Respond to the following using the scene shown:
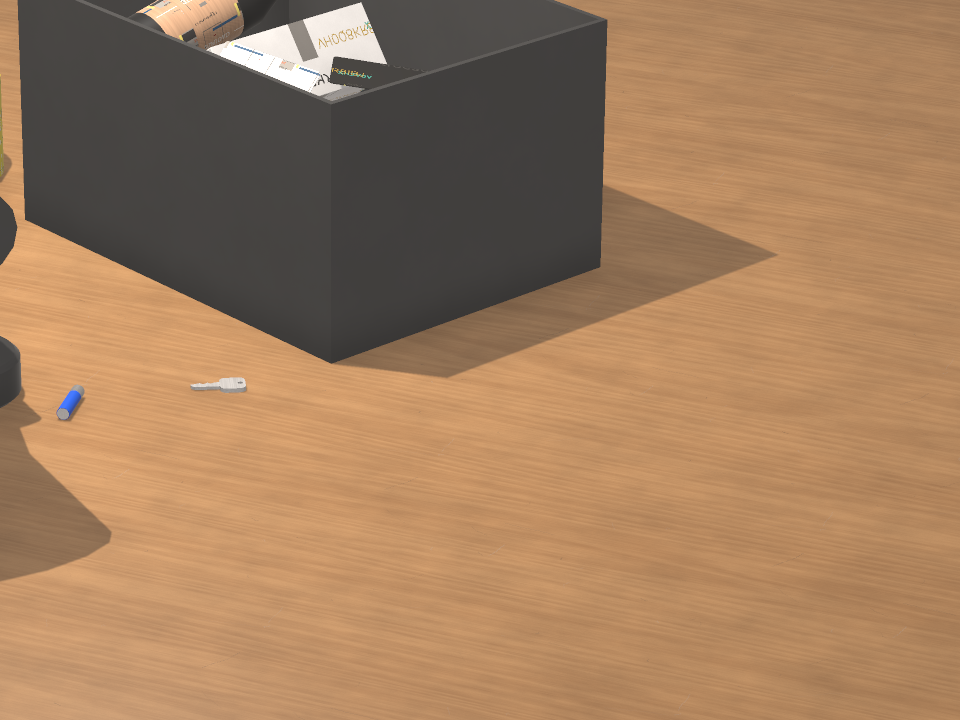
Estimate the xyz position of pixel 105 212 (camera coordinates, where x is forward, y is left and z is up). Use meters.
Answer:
(3.455, 0.313, 0.123)

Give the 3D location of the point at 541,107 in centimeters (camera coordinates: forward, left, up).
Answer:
(335.7, -5.0, 20.5)

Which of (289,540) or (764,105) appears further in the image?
(764,105)

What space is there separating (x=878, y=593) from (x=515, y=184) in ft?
1.930

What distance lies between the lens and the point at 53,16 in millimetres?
3433

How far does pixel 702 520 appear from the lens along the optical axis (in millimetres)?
3035

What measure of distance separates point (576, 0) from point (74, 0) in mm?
808

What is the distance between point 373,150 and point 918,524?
21.12 inches

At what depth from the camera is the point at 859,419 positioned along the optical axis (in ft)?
10.497

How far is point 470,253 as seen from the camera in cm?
335.3

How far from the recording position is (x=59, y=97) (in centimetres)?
345.8

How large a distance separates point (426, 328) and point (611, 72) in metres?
0.630

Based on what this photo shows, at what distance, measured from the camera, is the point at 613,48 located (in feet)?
12.994

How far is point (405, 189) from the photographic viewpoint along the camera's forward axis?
10.752ft

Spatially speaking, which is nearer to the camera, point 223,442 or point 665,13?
point 223,442

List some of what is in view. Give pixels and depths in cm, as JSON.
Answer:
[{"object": "battery", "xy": [70, 402], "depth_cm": 318.4}, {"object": "card", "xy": [367, 73], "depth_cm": 343.1}]

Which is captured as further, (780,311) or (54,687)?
(780,311)

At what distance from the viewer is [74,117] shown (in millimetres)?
3450
